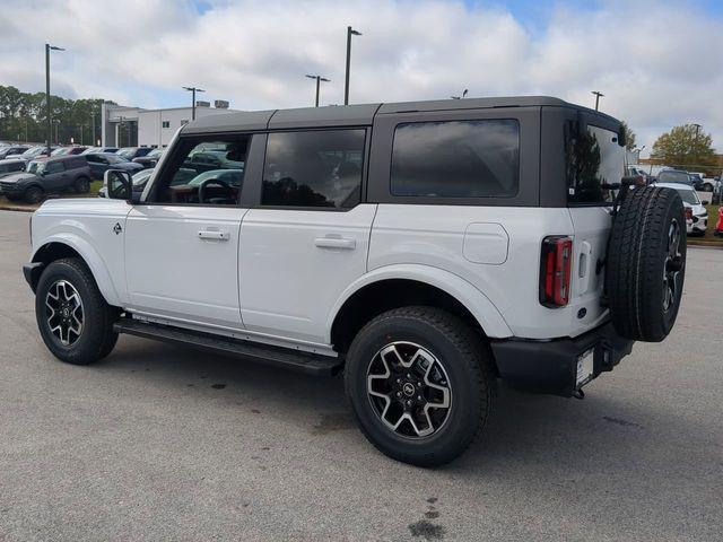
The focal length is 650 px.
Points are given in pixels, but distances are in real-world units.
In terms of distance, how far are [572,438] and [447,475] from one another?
3.36 feet

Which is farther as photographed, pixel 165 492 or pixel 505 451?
pixel 505 451

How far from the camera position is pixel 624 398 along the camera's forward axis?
479 centimetres

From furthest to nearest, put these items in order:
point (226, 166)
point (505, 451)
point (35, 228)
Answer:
point (35, 228), point (226, 166), point (505, 451)

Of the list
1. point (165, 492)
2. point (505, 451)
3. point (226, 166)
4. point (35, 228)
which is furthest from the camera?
point (35, 228)

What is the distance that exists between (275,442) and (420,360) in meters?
1.06

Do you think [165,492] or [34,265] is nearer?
[165,492]

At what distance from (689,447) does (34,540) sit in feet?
11.8

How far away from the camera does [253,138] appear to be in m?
4.30

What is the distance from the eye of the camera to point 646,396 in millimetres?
4809

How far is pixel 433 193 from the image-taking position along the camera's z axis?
139 inches

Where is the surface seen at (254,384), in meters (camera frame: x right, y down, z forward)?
(-0.81, 0.86, 4.93)

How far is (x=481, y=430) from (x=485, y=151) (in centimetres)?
147

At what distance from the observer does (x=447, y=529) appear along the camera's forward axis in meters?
2.96

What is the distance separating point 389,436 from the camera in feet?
11.9

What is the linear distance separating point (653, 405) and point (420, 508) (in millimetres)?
2341

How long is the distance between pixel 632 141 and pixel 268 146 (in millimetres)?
75280

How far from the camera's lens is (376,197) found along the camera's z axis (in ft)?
12.2

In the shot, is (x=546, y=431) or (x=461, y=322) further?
(x=546, y=431)

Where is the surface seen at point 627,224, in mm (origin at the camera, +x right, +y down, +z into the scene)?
(1411, -249, 3436)

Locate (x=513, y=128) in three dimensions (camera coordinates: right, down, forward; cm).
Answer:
(78, -74, 334)

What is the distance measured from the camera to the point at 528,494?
131 inches

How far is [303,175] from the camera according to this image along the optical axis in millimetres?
4051
